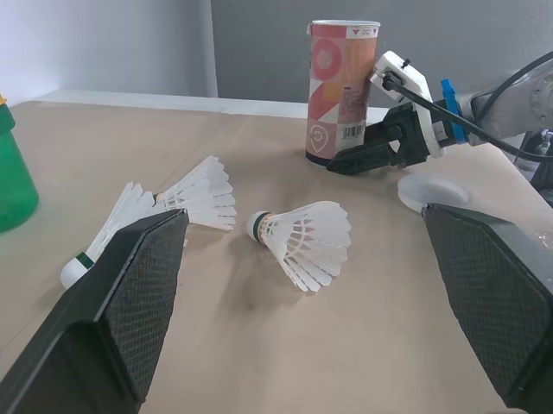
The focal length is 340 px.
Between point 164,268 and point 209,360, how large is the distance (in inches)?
5.59

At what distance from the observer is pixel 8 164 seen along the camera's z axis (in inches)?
11.02

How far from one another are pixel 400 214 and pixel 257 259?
0.157 meters

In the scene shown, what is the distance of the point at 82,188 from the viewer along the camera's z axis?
0.360 m

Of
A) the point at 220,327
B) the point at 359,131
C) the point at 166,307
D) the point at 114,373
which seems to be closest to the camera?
the point at 114,373

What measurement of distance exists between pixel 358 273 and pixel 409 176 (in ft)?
0.558

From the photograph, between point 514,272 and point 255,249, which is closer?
point 514,272

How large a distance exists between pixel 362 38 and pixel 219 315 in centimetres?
28.6

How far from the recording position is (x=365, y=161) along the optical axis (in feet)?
1.221

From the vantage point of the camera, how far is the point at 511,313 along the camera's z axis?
6.3 cm

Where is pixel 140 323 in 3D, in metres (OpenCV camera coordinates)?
(-0.027, 0.023, 0.067)

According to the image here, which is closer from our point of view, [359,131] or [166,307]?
[166,307]

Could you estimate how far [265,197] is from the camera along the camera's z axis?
13.87 inches

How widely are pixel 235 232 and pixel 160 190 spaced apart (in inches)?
4.23

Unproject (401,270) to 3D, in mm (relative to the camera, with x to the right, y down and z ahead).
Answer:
(96, 49, 263)

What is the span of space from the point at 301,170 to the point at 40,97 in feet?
1.947

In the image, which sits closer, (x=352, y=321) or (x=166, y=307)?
(x=166, y=307)

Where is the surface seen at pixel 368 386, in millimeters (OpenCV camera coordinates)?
(50, 99, 184)

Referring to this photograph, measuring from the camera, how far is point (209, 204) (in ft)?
0.940

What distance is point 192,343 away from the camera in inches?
8.29

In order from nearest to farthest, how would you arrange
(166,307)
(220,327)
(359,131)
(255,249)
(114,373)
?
(114,373) → (166,307) → (220,327) → (255,249) → (359,131)

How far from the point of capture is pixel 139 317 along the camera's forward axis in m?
0.067

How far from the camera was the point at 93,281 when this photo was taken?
2.39 inches
